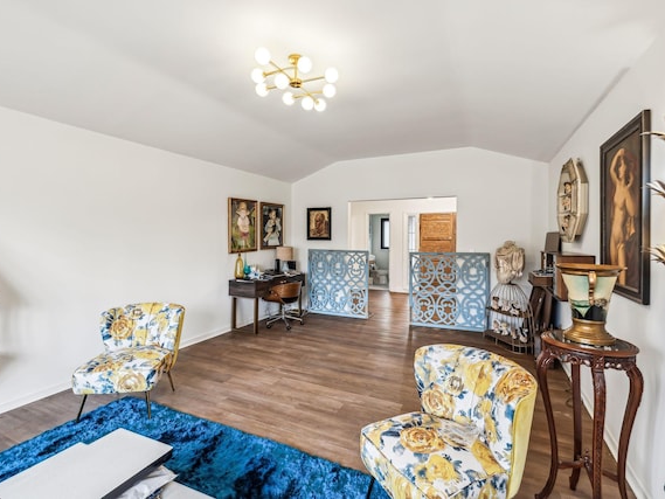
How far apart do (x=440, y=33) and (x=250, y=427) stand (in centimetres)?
303

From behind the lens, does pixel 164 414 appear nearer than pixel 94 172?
Yes

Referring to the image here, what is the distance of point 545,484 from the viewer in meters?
1.86

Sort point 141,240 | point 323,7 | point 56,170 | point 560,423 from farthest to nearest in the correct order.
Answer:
point 141,240, point 56,170, point 560,423, point 323,7

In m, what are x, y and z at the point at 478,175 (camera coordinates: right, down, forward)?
(2.22, -1.11, 4.93)

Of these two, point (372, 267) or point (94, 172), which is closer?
point (94, 172)

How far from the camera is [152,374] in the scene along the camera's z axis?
2.53 m

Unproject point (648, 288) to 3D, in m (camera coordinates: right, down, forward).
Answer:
(1.65, 0.20, 1.69)

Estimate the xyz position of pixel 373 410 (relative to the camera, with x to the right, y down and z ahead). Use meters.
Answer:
(0.34, 1.33, 2.69)

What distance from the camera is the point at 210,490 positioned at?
6.04ft

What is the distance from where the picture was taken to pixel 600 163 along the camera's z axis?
2376mm

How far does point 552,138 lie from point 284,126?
2.99 meters

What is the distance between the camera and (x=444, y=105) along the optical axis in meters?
3.27

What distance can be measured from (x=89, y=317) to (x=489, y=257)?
5.01 m

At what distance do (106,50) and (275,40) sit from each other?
1209 mm

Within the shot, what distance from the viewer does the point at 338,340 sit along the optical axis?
4526mm

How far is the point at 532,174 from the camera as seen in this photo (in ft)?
15.1

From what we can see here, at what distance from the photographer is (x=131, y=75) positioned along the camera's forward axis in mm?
2658

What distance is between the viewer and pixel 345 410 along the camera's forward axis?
269 centimetres

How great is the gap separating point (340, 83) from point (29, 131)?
2689 millimetres

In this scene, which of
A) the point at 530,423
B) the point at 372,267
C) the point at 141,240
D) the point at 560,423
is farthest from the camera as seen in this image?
the point at 372,267

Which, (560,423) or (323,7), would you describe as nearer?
(323,7)

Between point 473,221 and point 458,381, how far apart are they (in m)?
3.74
